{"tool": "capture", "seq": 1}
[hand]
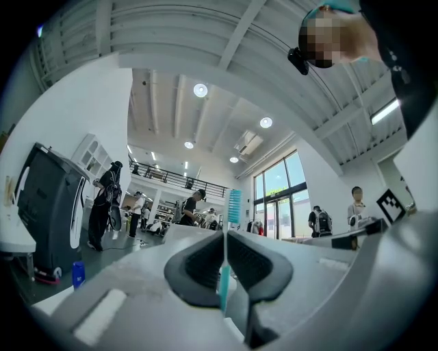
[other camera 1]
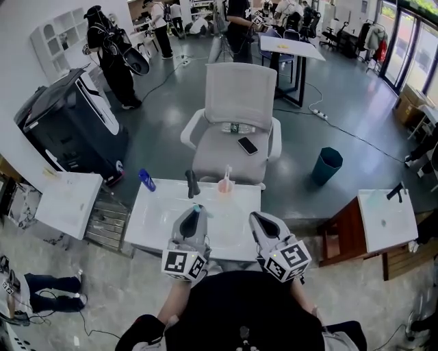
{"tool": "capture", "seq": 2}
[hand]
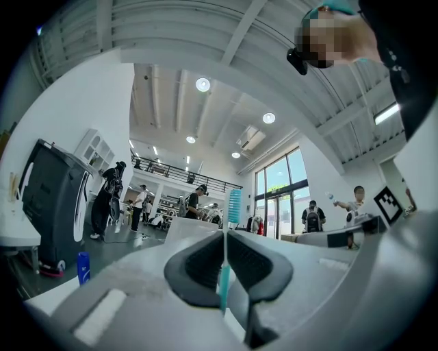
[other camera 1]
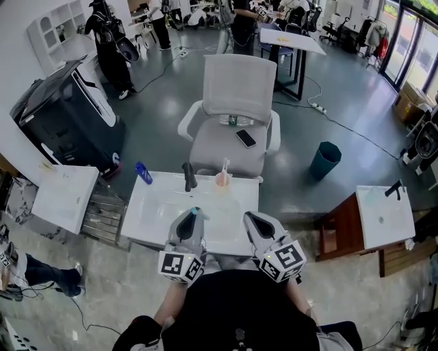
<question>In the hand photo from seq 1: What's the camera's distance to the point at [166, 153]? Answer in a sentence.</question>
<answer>Its depth is about 6.20 m.</answer>
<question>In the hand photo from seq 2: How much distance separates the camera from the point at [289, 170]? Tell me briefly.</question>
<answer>Roughly 4.15 m from the viewpoint.</answer>
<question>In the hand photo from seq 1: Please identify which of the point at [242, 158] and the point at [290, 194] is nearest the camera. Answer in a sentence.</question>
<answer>It looks like the point at [290, 194] is nearer.</answer>
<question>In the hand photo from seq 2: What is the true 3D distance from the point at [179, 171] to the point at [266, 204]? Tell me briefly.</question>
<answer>Best guess: 5.44 m.</answer>
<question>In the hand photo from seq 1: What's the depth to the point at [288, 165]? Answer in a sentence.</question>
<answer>It's roughly 4.28 m from the lens.</answer>
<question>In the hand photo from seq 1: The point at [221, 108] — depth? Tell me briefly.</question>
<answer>Roughly 4.35 m from the viewpoint.</answer>
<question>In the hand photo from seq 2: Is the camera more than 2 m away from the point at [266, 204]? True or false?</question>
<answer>True</answer>
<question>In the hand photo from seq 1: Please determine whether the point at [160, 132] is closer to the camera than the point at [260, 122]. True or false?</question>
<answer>False</answer>
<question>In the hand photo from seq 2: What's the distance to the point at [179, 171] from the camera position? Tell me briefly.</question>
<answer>Somewhere near 6.27 m.</answer>
